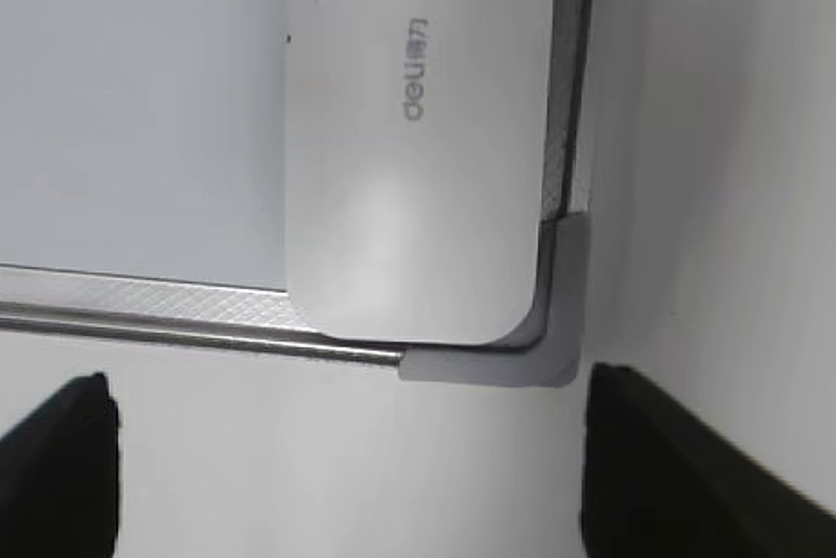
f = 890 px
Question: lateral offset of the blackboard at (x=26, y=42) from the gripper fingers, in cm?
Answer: Left: 8.7 cm.

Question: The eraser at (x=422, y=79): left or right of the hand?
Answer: Right.

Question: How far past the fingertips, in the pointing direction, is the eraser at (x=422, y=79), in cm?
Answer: Approx. 11.2 cm.

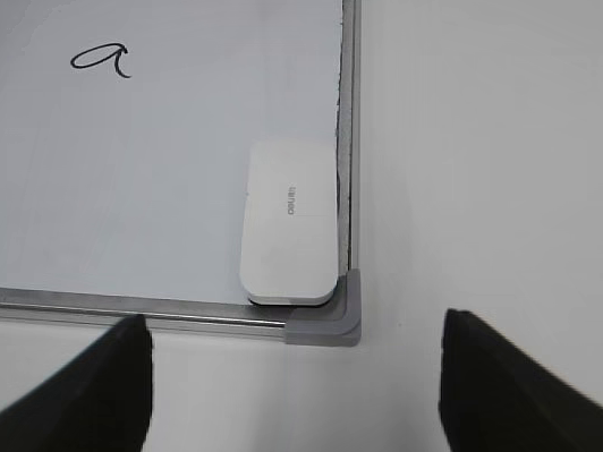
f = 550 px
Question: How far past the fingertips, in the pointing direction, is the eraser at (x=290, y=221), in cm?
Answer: Approx. 23.0 cm.

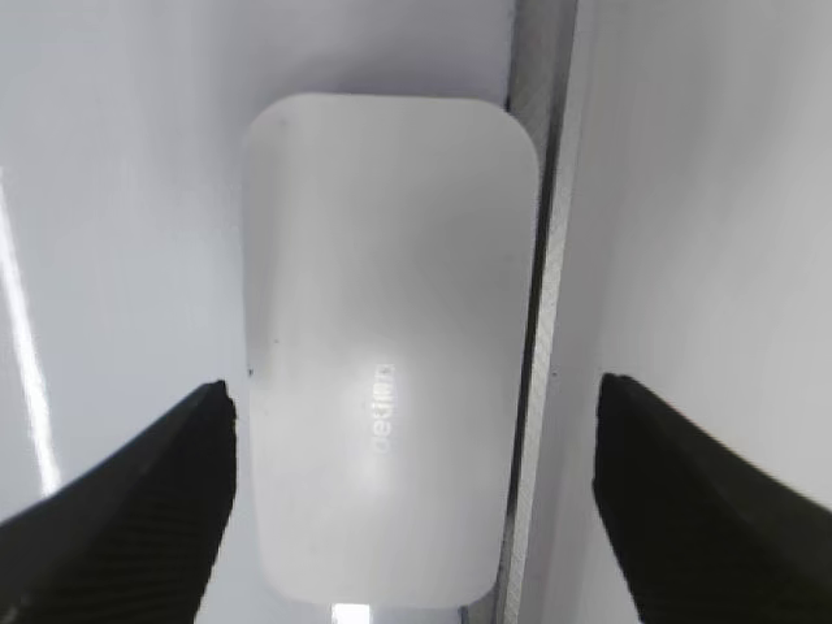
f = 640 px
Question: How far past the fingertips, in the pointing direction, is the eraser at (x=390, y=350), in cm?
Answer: Approx. 2.7 cm.

